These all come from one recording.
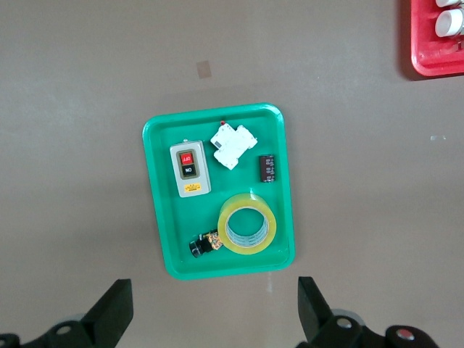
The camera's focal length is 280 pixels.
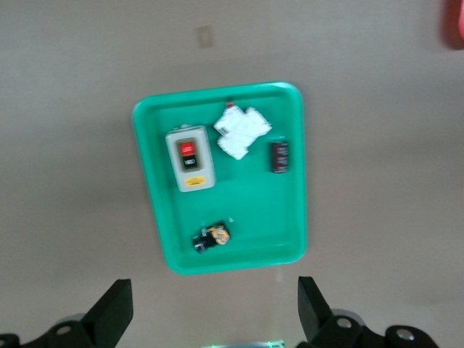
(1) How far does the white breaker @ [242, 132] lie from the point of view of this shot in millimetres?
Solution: 442 mm
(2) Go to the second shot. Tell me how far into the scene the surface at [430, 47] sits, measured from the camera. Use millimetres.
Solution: 435 mm
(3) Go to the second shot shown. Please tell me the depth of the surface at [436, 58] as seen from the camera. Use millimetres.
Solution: 441 mm
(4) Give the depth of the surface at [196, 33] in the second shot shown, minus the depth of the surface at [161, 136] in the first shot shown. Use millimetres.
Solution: -126 mm
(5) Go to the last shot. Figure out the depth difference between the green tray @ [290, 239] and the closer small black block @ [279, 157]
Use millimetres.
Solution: 80 mm
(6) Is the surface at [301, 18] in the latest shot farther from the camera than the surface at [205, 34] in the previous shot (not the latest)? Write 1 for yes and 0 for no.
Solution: 0
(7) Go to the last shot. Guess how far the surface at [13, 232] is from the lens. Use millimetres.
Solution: 521 mm
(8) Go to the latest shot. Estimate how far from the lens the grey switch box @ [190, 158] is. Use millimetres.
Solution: 435 mm
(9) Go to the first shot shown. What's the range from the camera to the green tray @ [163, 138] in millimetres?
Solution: 544 mm
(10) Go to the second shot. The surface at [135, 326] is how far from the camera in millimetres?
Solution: 613 mm
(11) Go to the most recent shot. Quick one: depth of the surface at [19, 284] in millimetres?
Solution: 563 mm
